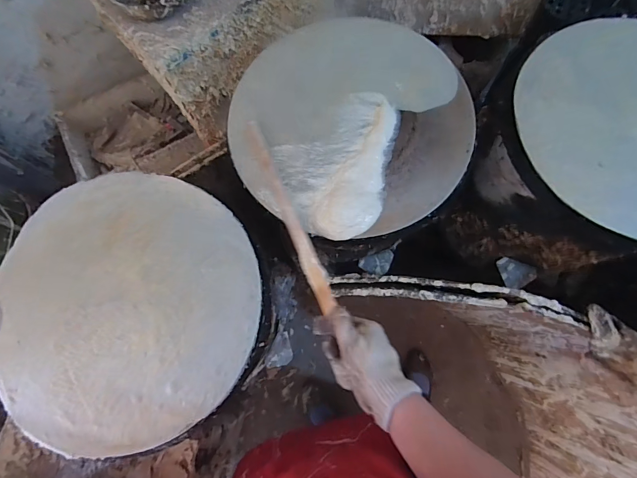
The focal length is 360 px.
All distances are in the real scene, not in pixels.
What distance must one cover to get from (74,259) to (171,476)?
1.466 feet

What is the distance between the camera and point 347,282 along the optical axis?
0.607m

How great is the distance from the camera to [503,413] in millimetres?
1247

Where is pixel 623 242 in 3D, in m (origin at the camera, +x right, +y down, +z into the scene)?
(0.448, 0.004, 0.534)

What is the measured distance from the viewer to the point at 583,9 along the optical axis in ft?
2.587

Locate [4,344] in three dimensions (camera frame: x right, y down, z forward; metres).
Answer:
(-0.435, 0.145, 0.500)

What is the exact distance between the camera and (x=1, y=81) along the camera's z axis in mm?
1103

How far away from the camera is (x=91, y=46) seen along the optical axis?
1.178m

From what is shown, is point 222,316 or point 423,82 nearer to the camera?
point 222,316

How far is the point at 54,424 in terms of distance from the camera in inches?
18.59

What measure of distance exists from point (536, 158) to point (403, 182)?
0.673 ft

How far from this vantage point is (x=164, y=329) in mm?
500

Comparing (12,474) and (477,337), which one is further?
(477,337)

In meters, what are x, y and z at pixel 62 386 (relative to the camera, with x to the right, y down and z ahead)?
(-0.342, 0.198, 0.485)

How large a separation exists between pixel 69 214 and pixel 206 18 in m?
0.418

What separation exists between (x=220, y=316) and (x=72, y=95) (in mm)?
1249

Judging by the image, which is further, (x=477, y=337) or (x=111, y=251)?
(x=477, y=337)

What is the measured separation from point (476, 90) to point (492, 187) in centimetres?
66.7

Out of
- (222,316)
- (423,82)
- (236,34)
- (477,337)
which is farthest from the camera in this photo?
(477,337)

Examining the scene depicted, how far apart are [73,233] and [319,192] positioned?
0.364 metres

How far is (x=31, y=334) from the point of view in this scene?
19.69 inches

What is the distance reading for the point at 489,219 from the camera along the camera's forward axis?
73.7 centimetres

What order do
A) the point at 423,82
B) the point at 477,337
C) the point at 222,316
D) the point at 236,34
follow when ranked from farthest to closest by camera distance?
the point at 477,337, the point at 236,34, the point at 423,82, the point at 222,316
